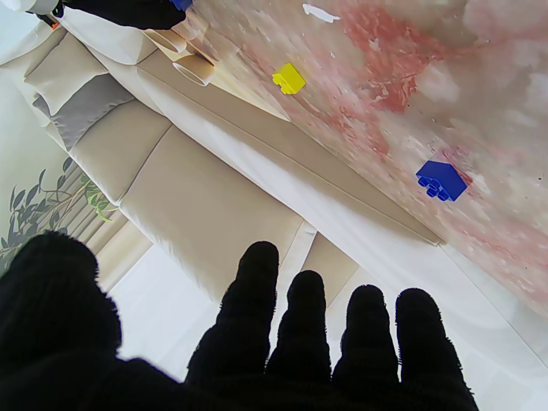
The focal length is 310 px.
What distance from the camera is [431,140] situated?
0.262 m

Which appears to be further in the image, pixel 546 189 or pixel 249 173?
pixel 249 173

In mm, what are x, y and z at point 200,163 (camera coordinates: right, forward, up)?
(-150, 644, 86)

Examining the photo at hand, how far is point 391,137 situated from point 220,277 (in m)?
0.375

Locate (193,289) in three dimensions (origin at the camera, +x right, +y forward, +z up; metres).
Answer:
(-0.147, 0.572, -0.153)

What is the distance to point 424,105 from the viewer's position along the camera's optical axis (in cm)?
23.1

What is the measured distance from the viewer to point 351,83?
29.0 centimetres

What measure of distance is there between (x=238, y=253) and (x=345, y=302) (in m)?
0.202

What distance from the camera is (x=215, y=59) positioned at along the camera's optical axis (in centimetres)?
61.6

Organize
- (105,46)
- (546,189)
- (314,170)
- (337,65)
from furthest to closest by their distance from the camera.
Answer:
(105,46)
(314,170)
(337,65)
(546,189)

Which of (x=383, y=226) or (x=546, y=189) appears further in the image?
(x=383, y=226)

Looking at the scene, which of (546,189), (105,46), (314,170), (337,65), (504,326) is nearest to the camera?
(546,189)

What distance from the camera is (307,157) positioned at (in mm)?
577

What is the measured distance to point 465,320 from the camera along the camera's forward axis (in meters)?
0.445

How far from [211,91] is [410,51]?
57.1 cm

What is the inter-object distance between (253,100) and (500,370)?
0.610 meters

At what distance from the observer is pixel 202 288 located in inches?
22.00

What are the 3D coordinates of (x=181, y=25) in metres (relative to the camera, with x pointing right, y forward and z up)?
(-0.173, 0.594, 0.339)

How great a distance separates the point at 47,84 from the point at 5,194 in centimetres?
28.9

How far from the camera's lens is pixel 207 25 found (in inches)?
18.81

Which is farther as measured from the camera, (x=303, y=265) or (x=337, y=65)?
(x=303, y=265)

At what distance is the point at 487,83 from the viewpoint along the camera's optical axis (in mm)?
170

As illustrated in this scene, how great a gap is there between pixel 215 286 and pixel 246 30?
39.9 cm
